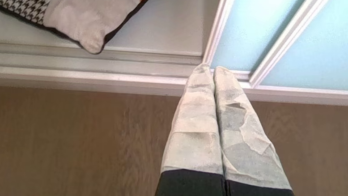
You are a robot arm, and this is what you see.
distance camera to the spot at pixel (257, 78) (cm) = 79
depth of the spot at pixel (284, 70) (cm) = 74
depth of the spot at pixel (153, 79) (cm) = 83
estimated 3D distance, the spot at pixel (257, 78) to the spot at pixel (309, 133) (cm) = 27
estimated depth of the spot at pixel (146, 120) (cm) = 86
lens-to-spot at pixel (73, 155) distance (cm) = 82
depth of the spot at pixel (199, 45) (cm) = 87
